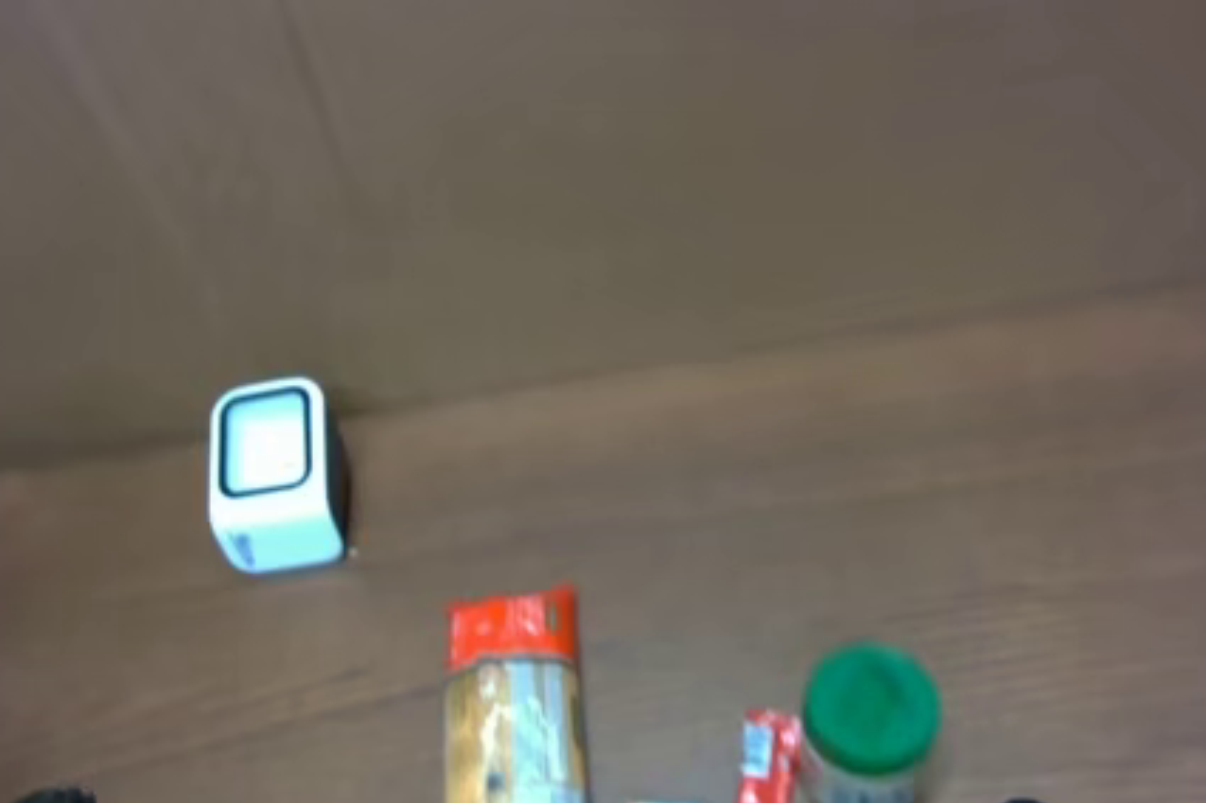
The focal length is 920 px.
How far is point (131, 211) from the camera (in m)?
0.650
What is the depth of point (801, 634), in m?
0.585
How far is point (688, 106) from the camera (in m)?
0.601
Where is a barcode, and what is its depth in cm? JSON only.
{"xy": [756, 739], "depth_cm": 53.8}
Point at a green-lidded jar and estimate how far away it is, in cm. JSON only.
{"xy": [869, 699], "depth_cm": 46.2}
